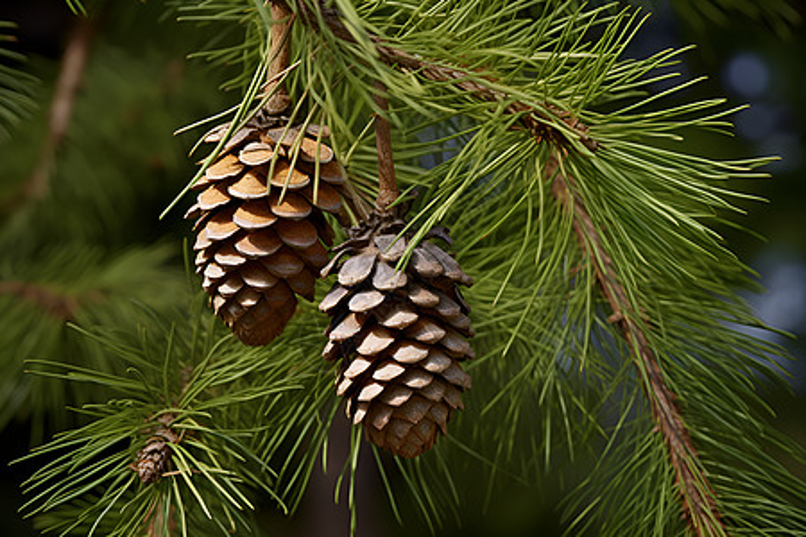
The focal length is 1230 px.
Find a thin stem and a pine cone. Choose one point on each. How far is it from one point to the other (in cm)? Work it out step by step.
Thin stem: at (384, 153), depth: about 40.3 cm
Pine cone: at (398, 335), depth: about 39.7 cm
Difference in the image plane: about 6.0 cm
Depth difference = 40.3 - 39.7 = 0.6 cm
Straight-line distance = sqrt(difference in the image plane^2 + depth difference^2) = sqrt(6.0^2 + 0.6^2) = 6.0 cm
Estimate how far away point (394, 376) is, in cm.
39.2
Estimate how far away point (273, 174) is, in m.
0.400
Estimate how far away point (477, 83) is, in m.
0.397
